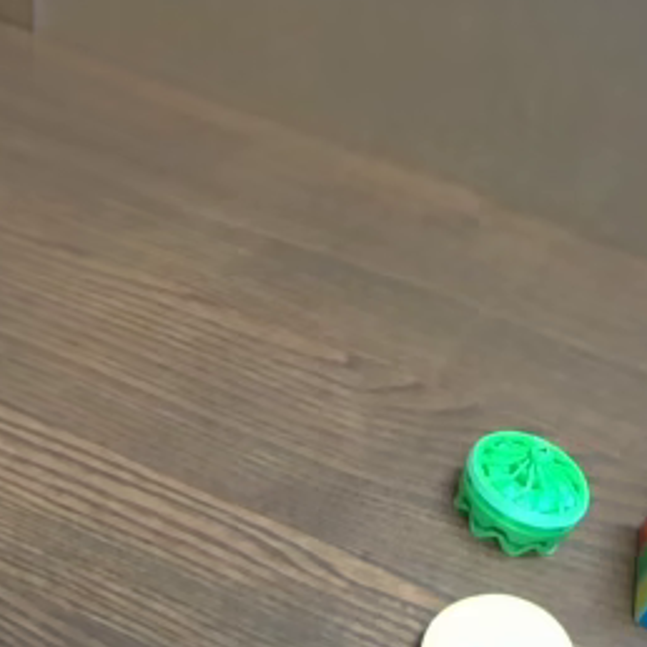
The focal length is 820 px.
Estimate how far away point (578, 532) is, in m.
0.351
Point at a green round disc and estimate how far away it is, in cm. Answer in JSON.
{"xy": [522, 492], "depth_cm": 32.9}
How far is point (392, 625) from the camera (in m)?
0.293
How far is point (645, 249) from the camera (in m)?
0.584
